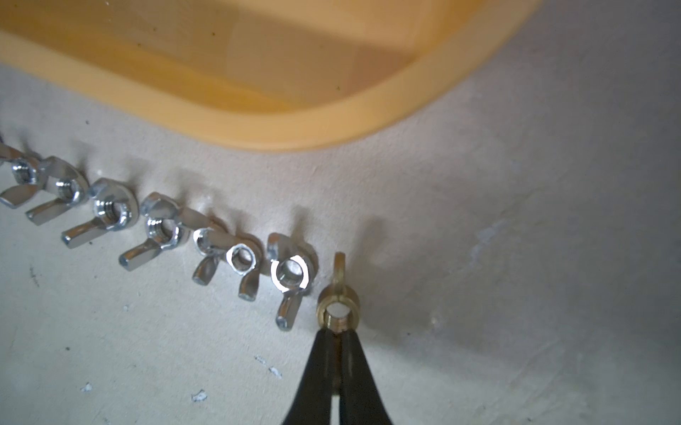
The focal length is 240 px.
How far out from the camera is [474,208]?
0.332 ft

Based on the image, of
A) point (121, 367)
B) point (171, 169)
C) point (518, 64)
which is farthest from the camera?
point (121, 367)

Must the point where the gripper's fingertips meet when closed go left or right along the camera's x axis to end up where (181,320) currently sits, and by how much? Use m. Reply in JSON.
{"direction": "left", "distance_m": 0.088}

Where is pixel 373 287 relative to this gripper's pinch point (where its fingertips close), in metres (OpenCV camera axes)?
(0.017, -0.017, 0.017)

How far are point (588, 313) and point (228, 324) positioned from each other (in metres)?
0.17

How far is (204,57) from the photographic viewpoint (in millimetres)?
105

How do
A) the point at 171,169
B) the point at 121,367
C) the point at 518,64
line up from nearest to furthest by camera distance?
the point at 518,64 → the point at 171,169 → the point at 121,367

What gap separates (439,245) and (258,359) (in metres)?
0.11

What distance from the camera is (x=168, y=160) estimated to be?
12.0 centimetres

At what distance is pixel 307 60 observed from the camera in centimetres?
9.9

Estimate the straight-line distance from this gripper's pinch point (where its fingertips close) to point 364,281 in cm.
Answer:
2.9

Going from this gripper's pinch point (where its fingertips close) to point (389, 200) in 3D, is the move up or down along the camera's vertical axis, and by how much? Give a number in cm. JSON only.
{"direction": "up", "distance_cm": 5.5}

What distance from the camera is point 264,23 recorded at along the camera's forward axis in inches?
3.93

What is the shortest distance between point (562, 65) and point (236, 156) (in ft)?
0.45

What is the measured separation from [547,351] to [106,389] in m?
0.25

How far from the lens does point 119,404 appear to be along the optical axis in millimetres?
152

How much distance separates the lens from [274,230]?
0.12 meters

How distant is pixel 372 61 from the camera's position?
0.312 ft

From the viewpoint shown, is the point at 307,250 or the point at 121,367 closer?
the point at 307,250

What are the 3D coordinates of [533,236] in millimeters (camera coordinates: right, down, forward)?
(82, 10, 99)

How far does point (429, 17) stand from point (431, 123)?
0.04 m

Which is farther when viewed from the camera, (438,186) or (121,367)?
(121,367)

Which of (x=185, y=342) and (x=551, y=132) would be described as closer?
(x=551, y=132)

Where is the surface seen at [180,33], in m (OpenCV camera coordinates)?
(-0.069, -0.073, 0.105)

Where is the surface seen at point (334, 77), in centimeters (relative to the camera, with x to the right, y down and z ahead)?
(-0.1, -5.1, 9.8)

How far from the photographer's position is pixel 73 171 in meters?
0.12

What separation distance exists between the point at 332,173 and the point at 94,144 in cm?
12.8
